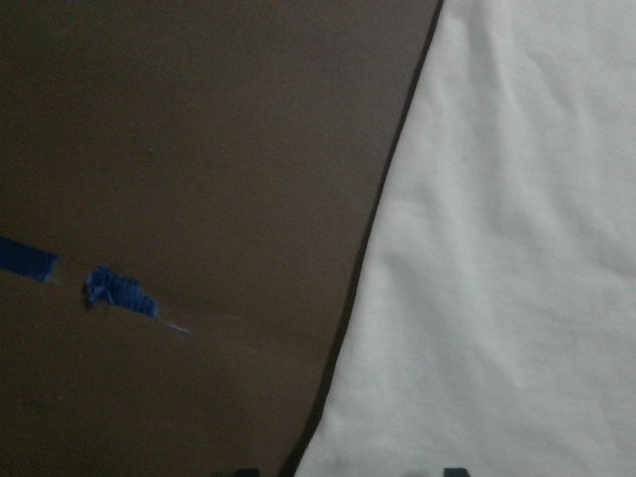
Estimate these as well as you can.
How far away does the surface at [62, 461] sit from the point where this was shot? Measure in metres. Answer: ~0.152 m.
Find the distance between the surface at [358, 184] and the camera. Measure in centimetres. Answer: ~16.3 cm.
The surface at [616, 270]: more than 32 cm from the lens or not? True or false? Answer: False.
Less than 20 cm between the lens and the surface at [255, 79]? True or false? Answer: True.
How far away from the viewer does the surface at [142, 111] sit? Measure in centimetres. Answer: ~15.9 cm.
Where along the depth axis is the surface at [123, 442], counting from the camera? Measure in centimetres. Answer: ~15.3 cm.
